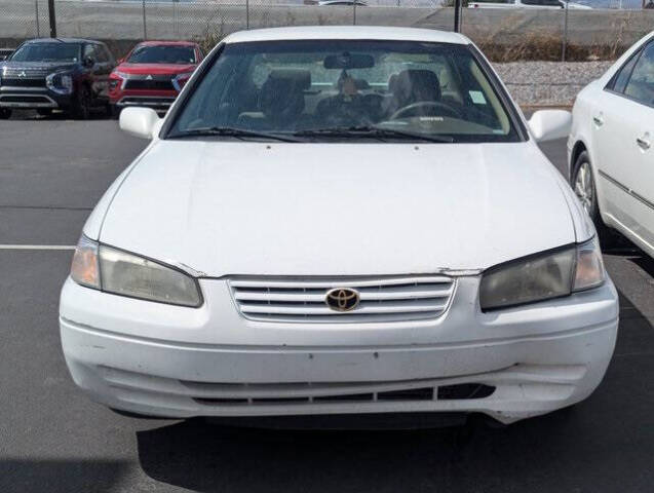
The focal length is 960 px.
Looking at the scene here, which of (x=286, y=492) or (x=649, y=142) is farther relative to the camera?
(x=649, y=142)

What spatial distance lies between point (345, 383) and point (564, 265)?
840 mm

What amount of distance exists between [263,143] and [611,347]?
5.87ft

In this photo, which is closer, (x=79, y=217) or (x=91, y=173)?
(x=79, y=217)

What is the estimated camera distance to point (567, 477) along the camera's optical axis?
11.0ft

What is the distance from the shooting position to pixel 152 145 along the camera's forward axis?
4.36 metres

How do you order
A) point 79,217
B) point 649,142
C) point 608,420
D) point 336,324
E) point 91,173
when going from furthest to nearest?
point 91,173
point 79,217
point 649,142
point 608,420
point 336,324

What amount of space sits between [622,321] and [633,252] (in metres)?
1.63

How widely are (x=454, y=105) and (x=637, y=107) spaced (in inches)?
57.4

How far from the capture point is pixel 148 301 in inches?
124

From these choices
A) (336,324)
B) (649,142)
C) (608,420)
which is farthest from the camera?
(649,142)

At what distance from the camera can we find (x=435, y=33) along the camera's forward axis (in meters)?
5.23

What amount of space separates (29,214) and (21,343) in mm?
3430

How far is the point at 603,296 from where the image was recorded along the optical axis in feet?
10.6

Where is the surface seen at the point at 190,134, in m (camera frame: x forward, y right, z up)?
(4.41, -0.63, 0.52)

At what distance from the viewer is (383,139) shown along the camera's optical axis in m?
4.30

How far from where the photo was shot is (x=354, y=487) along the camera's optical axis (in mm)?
3285

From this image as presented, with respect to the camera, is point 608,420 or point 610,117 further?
point 610,117

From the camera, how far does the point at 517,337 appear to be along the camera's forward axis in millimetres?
3053

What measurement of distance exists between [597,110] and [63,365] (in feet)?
12.0

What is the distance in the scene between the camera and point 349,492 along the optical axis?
3252mm

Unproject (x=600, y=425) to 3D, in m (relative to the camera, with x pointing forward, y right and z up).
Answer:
(3.75, 1.07, -0.70)

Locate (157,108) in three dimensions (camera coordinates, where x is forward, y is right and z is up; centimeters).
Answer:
(1608, -284, 232)
